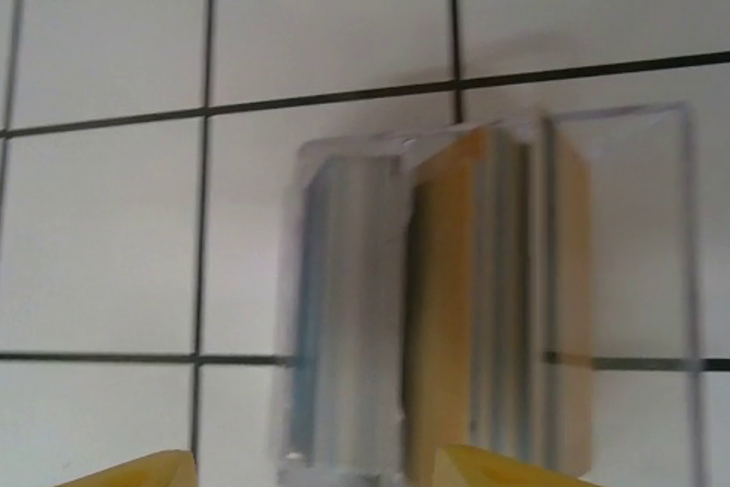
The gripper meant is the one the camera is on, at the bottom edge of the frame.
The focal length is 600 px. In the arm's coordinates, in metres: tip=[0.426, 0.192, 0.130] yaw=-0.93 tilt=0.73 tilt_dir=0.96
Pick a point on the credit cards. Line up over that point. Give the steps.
Credit cards: pixel (453, 300)
Going straight down, the gripper lands at: (378, 445)
Error right in the image ≈ 0.021 m
Error up in the image ≈ 0.034 m
Image right, in the arm's axes = (cos(yaw), sin(yaw)) = (cos(-0.93), sin(-0.93)) = (0.598, -0.802)
Image up, in the arm's axes = (-sin(yaw), cos(yaw)) = (0.802, 0.598)
Move = error right × image right + error up × image up = 0.021 × (0.598, -0.802) + 0.034 × (0.802, 0.598) = (0.040, 0.003) m
Target = tip + move = (0.426, 0.192) + (0.040, 0.003) = (0.466, 0.195) m
Distance to move = √(0.040² + 0.003²) = 0.040 m
Lined up already (within 0.02 m)? 0.040 ≥ 0.02, so no
